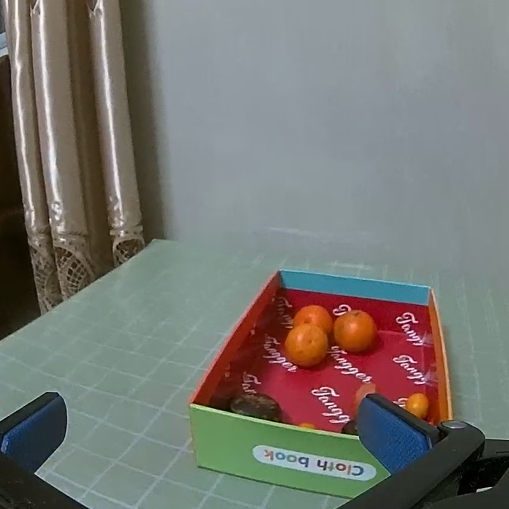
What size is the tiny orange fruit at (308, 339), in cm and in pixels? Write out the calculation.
Physical size ~ 3.9 cm
Edge pixels: (296, 364), (316, 326)
Size in pixels = sqrt((316 - 296)**2 + (364 - 326)**2) = 43 px
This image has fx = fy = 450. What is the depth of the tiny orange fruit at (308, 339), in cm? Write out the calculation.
Distance = focal length * physical size / size in pixels = 450 * 3.9 / 43 = 40.8 cm
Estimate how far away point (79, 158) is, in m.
0.713
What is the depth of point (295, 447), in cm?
25.2
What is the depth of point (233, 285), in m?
0.577
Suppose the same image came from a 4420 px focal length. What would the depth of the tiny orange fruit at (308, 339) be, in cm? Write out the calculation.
Distance = focal length * physical size / size in pixels = 4420 * 3.9 / 43 = 400.9 cm
